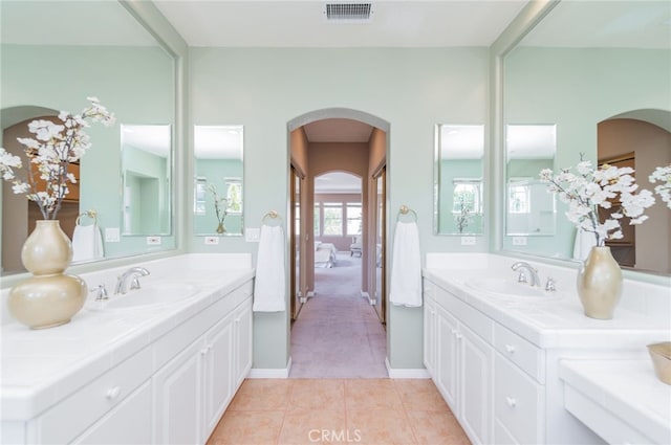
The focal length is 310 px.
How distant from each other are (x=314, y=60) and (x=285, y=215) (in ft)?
4.15

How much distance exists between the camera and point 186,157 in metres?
2.45

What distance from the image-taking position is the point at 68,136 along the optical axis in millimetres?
1208

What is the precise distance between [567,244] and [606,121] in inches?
25.6

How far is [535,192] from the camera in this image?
2.02 m

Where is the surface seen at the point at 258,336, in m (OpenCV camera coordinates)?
(-0.61, 0.91, 2.42)

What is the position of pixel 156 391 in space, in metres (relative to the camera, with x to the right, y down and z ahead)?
(-0.67, 0.63, 1.15)

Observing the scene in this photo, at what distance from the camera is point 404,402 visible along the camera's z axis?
6.93 ft

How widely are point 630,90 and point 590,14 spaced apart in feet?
1.85

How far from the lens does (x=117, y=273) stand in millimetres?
1628

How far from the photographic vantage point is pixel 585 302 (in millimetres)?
1208

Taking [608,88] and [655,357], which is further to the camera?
[608,88]

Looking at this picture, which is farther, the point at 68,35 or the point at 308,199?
the point at 308,199

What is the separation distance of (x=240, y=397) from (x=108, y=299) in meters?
1.19

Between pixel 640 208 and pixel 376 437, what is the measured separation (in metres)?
1.70

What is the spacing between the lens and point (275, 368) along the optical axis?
2422mm

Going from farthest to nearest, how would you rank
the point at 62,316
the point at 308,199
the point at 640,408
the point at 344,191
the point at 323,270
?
the point at 344,191 > the point at 323,270 > the point at 308,199 > the point at 62,316 > the point at 640,408

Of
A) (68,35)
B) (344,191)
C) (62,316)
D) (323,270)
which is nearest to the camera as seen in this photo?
(62,316)

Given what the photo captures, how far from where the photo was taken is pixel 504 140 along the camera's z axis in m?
2.32

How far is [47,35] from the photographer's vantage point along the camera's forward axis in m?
1.33

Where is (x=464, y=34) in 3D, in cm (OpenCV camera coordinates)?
(97, -142, 229)

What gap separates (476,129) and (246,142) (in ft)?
6.08

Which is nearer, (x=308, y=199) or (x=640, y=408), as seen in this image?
(x=640, y=408)
